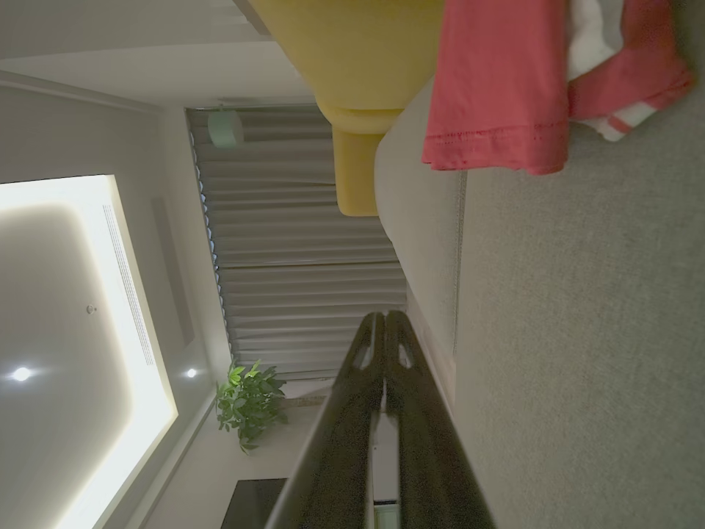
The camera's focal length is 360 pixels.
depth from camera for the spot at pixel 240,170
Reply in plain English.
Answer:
I'd say 3.8 m.
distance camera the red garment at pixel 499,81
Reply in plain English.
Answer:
About 0.2 m.
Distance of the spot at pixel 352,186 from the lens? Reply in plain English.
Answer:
Roughly 2.9 m from the viewpoint.
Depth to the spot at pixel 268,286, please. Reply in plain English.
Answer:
Looks like 4.1 m.
